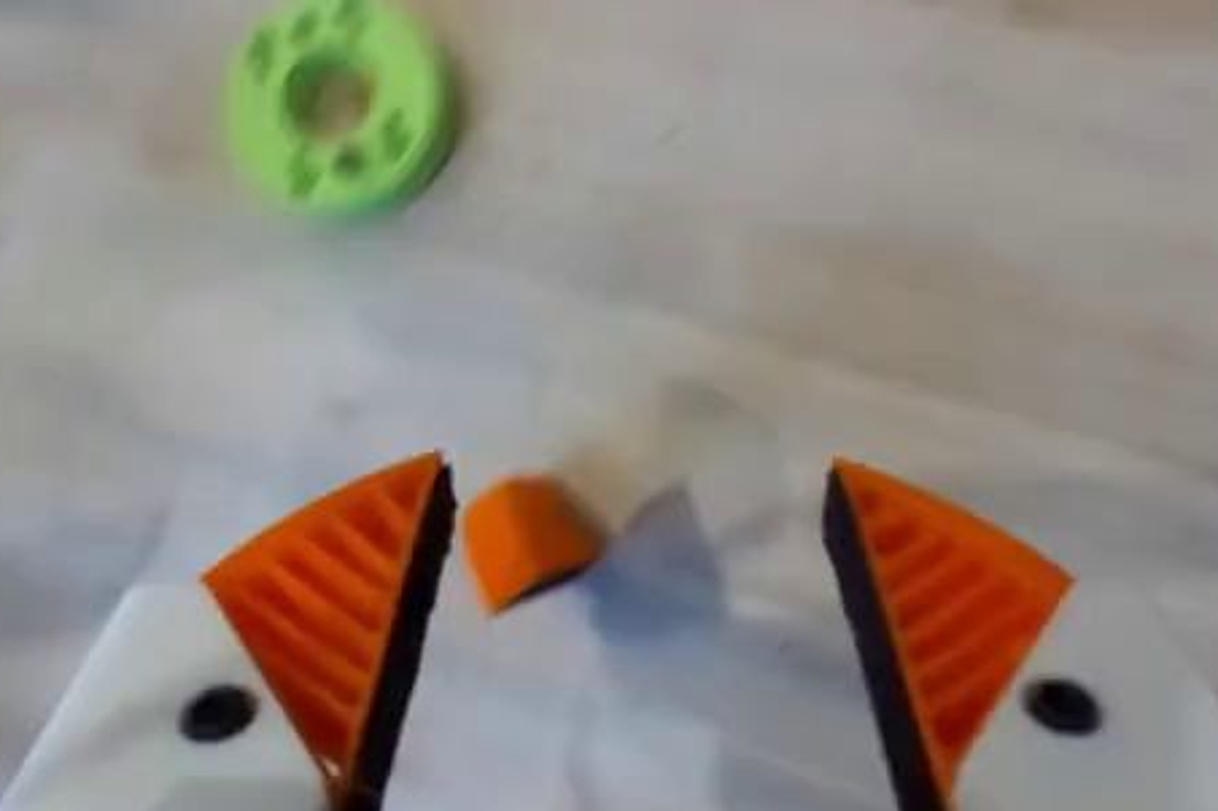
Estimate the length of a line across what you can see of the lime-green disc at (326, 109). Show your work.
True size ≈ 9.1 cm
Opposite edges: (227, 109), (451, 109)
Size in the image = 451 - 227 = 224 px
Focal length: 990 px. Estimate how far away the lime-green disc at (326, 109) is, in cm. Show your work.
Depth = focal length × true size / size in the image = 990 × 9.1 / 224 = 40.2 cm
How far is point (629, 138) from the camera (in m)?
0.38
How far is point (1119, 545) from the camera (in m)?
0.34
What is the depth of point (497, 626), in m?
0.38
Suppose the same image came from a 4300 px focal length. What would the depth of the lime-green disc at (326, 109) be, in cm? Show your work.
Depth = focal length × true size / size in the image = 4300 × 9.1 / 224 = 174.7 cm
